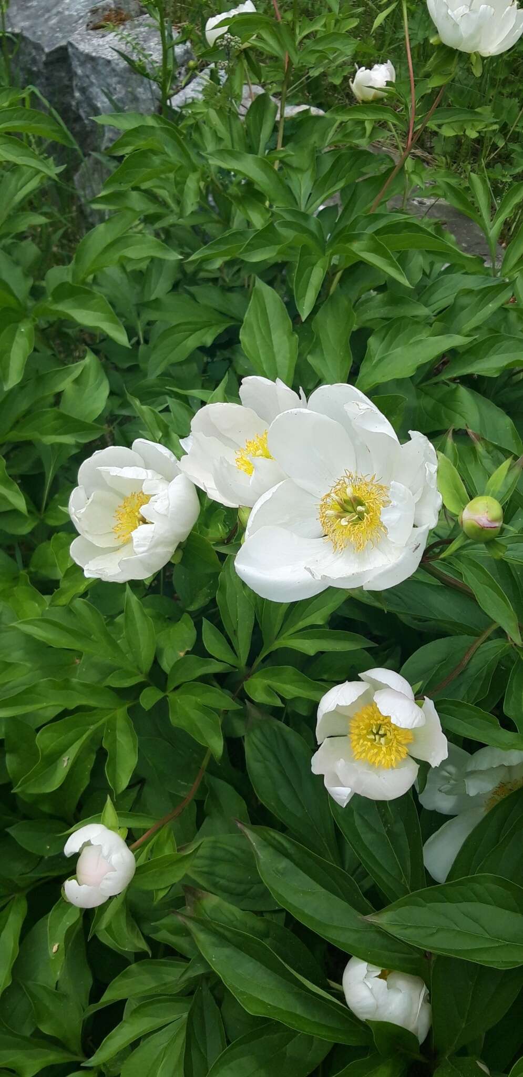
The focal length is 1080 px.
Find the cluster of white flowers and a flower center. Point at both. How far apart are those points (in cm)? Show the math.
Cluster of white flowers: at (315, 487), depth: about 74.3 cm
Flower center: at (354, 511), depth: about 75.3 cm
Difference in the image plane: about 3.2 cm
Depth difference = 75.3 - 74.3 = 1.0 cm
Total distance = sqrt(difference in the image plane^2 + depth difference^2) = sqrt(3.2^2 + 1.0^2) = 3.4 cm
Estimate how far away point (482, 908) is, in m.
0.704
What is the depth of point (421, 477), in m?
0.677
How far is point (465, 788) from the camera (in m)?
0.833
